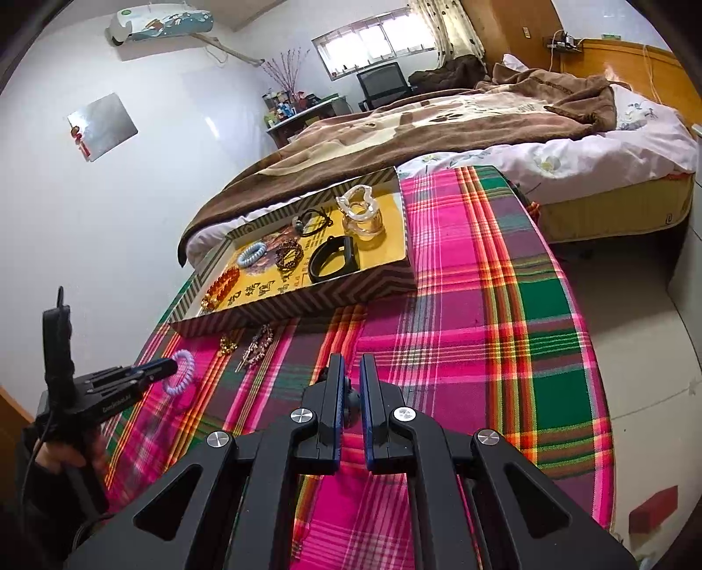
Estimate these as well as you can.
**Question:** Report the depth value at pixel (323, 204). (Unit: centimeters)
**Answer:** 41

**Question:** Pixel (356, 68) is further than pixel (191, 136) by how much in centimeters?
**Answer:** 55

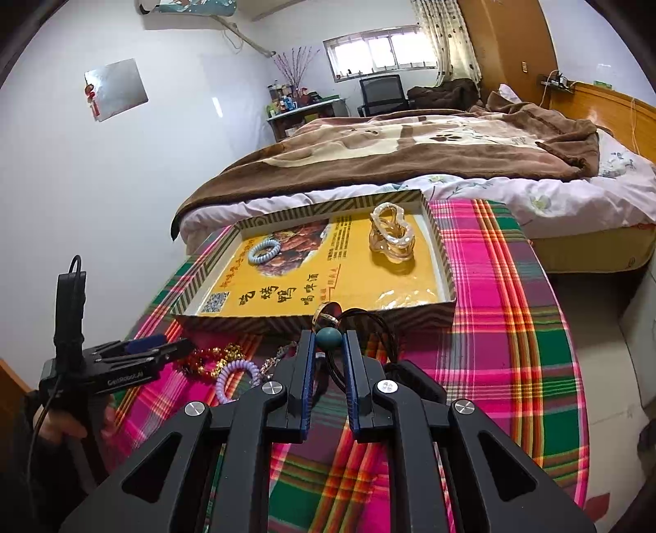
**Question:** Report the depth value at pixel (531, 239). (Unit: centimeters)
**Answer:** 46

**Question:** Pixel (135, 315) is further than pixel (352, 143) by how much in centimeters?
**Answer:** 15

